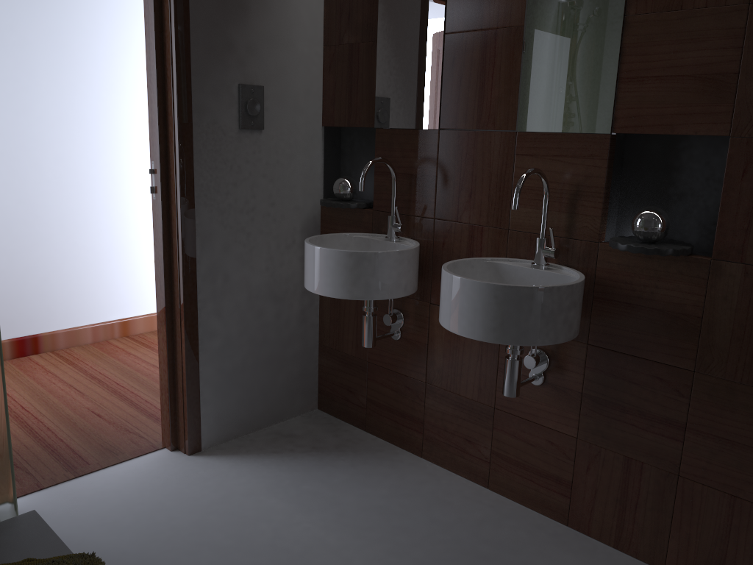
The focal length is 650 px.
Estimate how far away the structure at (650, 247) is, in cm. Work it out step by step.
Endpoints: (608, 241), (692, 250)
Real size ≈ 23.8 cm
Size in pixels = √((692 − 608)² + (250 − 241)²) = 84 px
Distance = focal length × real size / size in pixels = 650 × 23.8 / 84 = 184.2 cm
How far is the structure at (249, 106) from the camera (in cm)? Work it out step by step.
Endpoints: (251, 84), (251, 129)
Real size ≈ 17.0 cm
Size in pixels = 129 − 84 = 45 px
Distance = focal length × real size / size in pixels = 650 × 17.0 / 45 = 245.6 cm
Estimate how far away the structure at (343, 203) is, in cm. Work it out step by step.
Endpoints: (320, 202), (372, 205)
Real size ≈ 21.8 cm
Size in pixels = √((372 − 320)² + (205 − 202)²) = 52 px
Distance = focal length × real size / size in pixels = 650 × 21.8 / 52 = 272.5 cm
